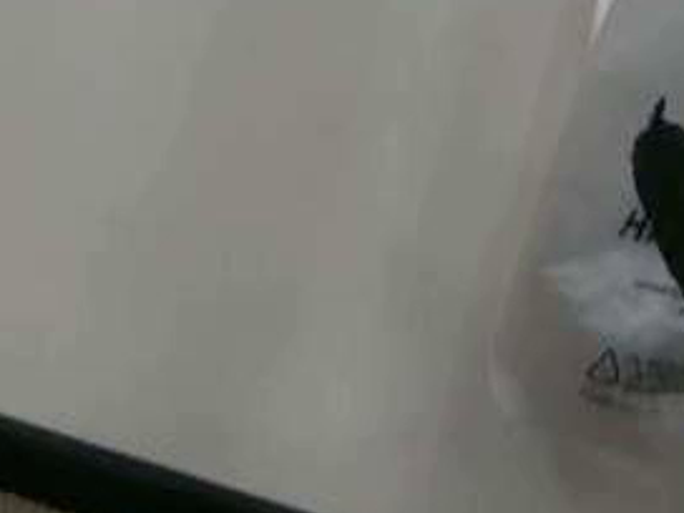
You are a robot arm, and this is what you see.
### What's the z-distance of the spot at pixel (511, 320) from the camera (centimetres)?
46.4 cm.

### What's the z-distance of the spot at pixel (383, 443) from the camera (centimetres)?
57.8 cm.

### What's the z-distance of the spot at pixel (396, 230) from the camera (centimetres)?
51.2 cm.

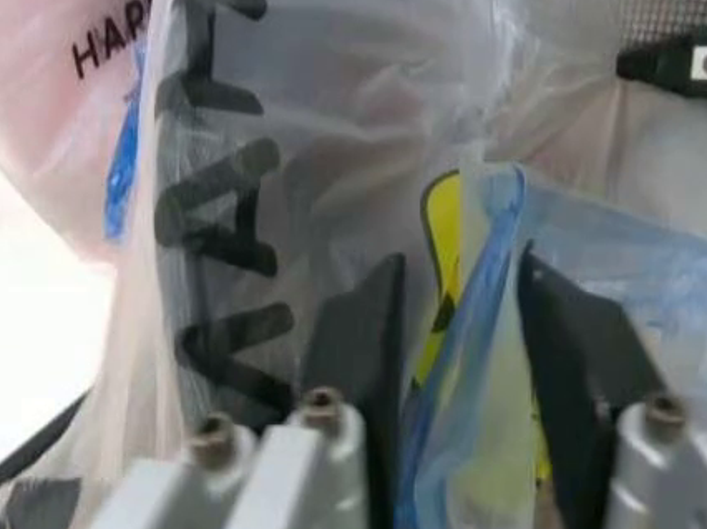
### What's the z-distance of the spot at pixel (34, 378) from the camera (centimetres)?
45.3 cm.

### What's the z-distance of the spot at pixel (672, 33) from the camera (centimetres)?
21.2 cm.

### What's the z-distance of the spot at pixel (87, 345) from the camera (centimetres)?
47.1 cm.

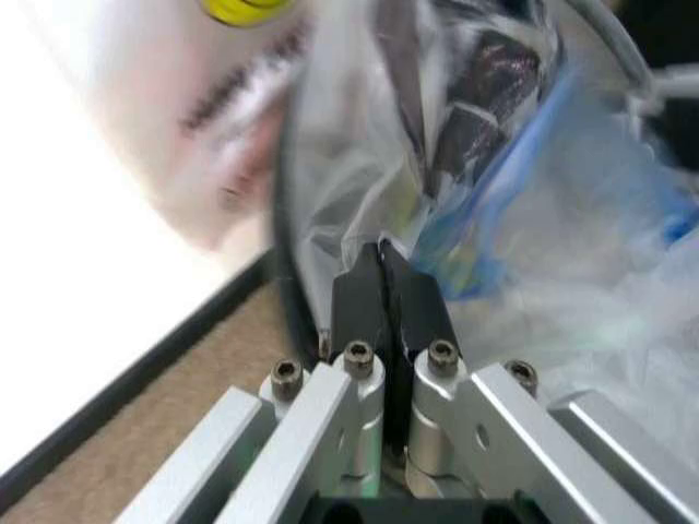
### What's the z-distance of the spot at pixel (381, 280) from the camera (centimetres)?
12.1 cm.

